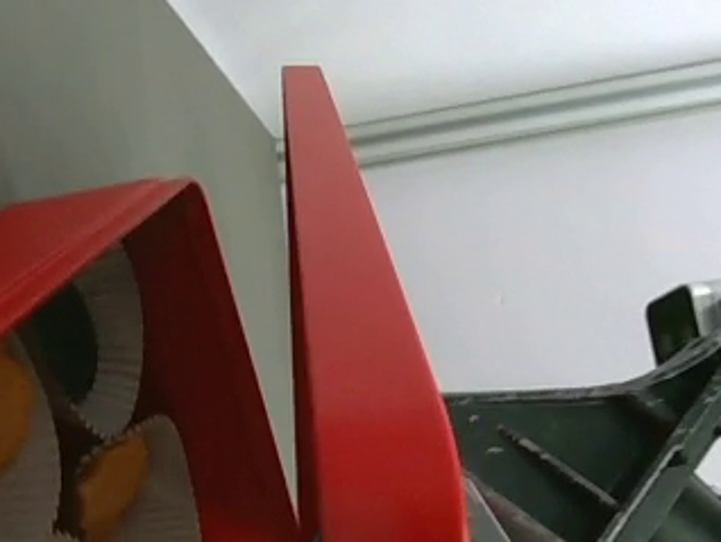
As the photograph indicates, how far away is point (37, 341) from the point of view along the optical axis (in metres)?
0.273

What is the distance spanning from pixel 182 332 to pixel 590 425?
15.3 centimetres

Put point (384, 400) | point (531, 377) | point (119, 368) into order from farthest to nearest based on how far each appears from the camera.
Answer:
point (531, 377)
point (119, 368)
point (384, 400)

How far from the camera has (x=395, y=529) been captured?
0.072 meters

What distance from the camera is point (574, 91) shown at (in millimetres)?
718

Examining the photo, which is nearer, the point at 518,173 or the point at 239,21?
the point at 239,21

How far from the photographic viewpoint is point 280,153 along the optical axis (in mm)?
721

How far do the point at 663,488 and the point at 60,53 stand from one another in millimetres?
288

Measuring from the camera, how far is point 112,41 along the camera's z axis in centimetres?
43.3

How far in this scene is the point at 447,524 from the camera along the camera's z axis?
0.237 ft

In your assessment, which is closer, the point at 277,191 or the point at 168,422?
the point at 168,422

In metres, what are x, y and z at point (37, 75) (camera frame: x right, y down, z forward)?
(-0.123, -0.073, 0.355)

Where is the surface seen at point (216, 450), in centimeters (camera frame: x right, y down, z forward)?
(-5.7, 7.1, 34.6)

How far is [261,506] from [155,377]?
0.067 m

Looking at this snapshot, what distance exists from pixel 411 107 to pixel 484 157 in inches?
2.87

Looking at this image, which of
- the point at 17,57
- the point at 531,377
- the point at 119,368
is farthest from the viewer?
the point at 531,377

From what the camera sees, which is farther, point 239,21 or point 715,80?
point 715,80

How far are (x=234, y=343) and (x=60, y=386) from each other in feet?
0.248

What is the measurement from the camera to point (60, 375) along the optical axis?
0.279 meters

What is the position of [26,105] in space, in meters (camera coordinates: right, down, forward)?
(-0.123, -0.060, 0.342)

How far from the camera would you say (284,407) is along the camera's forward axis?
0.604 m

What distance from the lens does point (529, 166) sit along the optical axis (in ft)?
2.406
